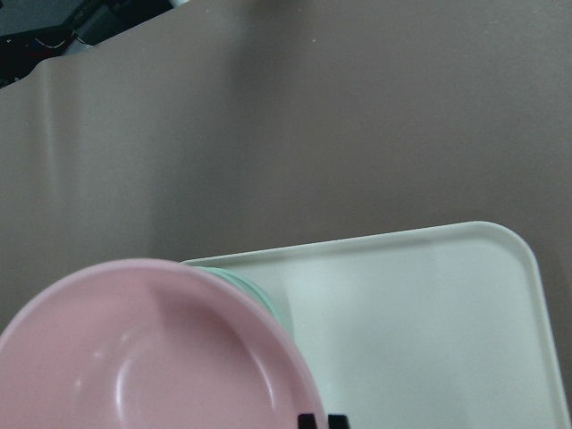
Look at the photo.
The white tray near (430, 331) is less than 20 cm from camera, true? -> No
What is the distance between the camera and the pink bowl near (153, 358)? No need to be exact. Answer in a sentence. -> The estimated depth of the pink bowl near (153, 358) from the camera is 23 cm.
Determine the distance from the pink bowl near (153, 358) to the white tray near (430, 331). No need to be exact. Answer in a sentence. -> The direct distance between the pink bowl near (153, 358) and the white tray near (430, 331) works out to 19 cm.
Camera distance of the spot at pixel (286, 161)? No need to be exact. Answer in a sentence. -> Looking through the camera, the spot at pixel (286, 161) is about 37 cm away.
